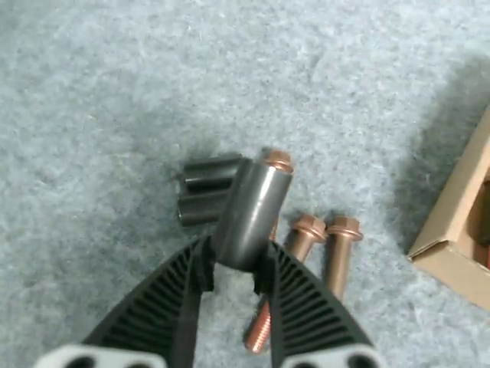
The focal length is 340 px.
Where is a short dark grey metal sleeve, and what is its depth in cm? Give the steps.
Position in the image: (261, 185)
Edges: (229, 266), (269, 165)
Apparent span = √((269 - 229)² + (266 - 165)²) = 109 px
True span ≈ 3.7 cm
Depth = focal length × true span / apparent span = 340 × 3.7 / 109 = 11.5 cm
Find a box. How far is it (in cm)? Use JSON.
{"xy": [446, 249], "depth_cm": 15.3}
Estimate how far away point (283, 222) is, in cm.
19.4
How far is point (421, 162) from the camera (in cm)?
21.3
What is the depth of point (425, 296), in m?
0.179
